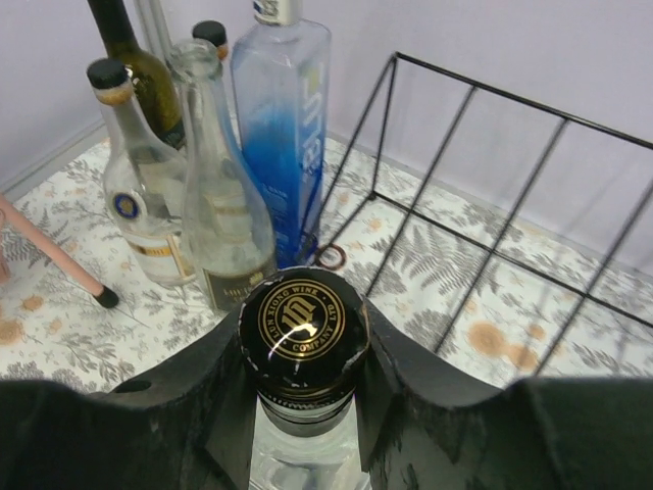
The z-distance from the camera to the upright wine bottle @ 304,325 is 11cm.
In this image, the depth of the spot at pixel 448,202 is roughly 61cm.
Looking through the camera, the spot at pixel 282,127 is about 35cm away.
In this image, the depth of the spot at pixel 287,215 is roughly 44cm.
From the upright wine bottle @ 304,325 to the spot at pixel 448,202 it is 53cm.
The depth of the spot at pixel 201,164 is 32cm.
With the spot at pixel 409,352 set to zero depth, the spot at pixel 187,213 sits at 26cm.
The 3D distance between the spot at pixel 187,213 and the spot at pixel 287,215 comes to 11cm.
